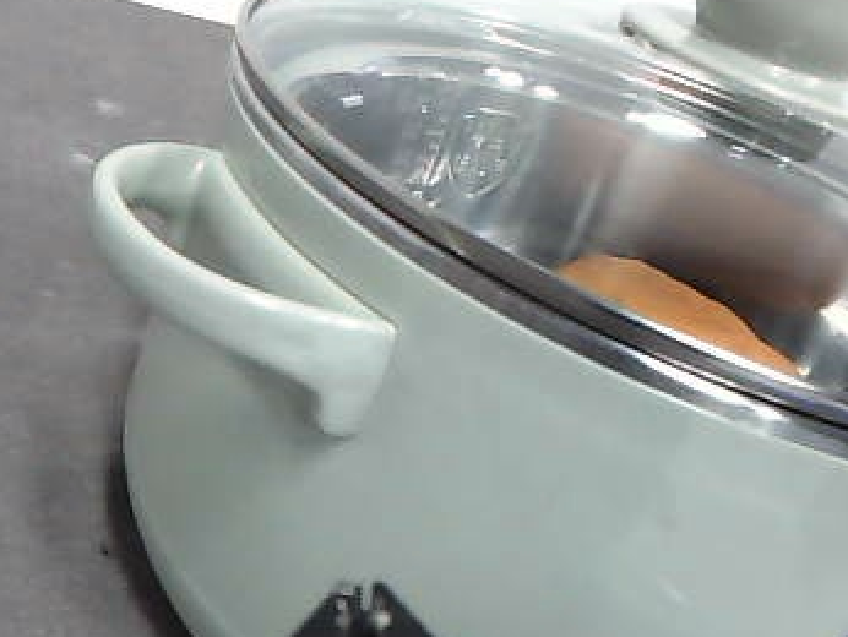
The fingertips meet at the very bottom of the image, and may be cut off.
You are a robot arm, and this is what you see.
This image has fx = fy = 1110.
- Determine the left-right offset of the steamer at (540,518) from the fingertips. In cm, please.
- 3 cm to the right
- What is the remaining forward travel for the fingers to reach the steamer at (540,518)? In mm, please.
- ~66 mm
